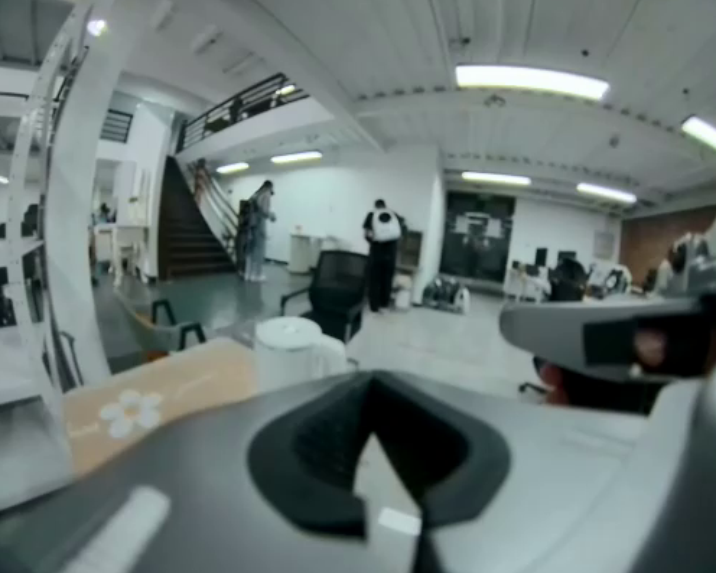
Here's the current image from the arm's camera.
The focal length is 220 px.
- Range to the spot at (397, 156)?
Options: 0.72 m | 1.55 m | 3.35 m
- 3.35 m
- Depth comparison between the spot at (205, 205) and the spot at (475, 264): which is farther?
Options: the spot at (205, 205) | the spot at (475, 264)
- the spot at (475, 264)
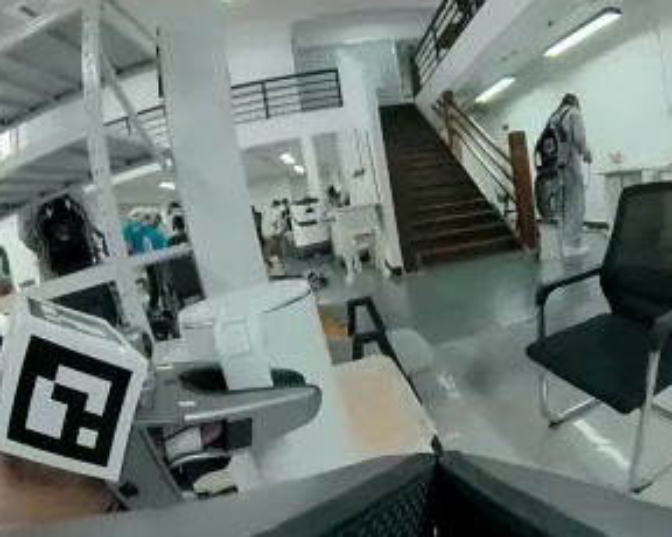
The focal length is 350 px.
- Range to the spot at (171, 47)?
Options: 0.83 m | 1.36 m
- 1.36 m
- Depth comparison between the spot at (208, 405) and the spot at (512, 309): which is farther?
Options: the spot at (512, 309) | the spot at (208, 405)
- the spot at (512, 309)
